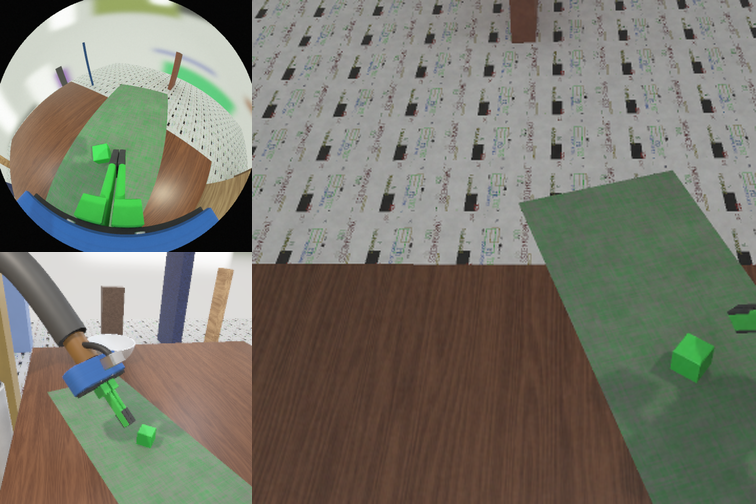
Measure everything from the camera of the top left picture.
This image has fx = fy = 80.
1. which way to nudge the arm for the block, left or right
left
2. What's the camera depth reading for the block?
around 15.6 cm
